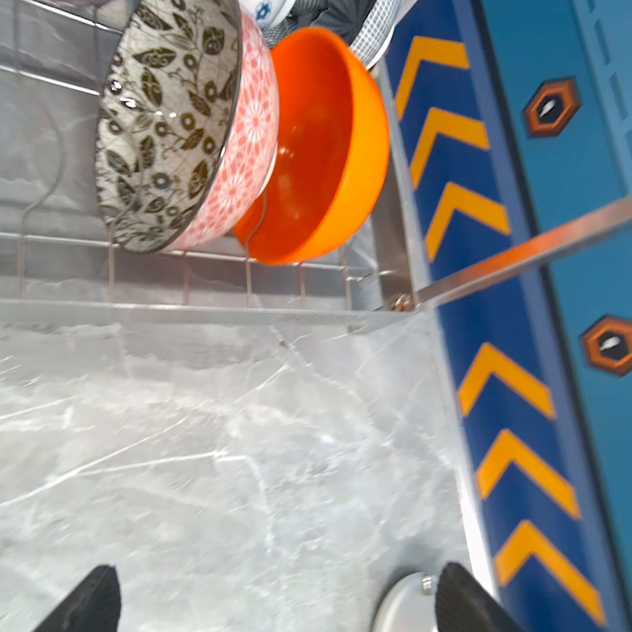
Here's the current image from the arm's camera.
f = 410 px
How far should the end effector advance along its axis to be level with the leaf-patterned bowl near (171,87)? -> Ignoring sideways offset, the leaf-patterned bowl near (171,87) is ahead of the fingertips along the gripper's axis by 7.9 in.
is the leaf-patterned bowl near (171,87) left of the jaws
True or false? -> True
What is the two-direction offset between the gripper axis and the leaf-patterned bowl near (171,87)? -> In the gripper's own frame, pointing the fingers straight at the leaf-patterned bowl near (171,87) calls for a shift of 2.4 in to the left and 4.2 in up.
